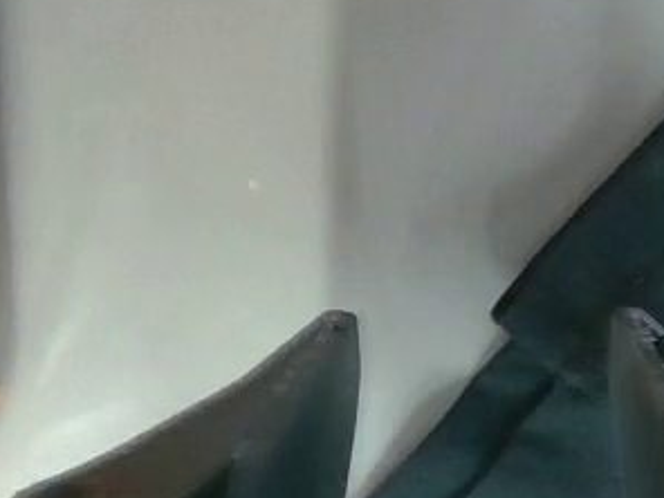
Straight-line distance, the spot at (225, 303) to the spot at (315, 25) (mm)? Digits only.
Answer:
60
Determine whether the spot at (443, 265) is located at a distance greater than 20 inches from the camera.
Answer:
no
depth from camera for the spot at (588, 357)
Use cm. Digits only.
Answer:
15.4
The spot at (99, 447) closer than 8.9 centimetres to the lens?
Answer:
no
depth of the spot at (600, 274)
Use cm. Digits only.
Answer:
14.7
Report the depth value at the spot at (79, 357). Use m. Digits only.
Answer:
0.199
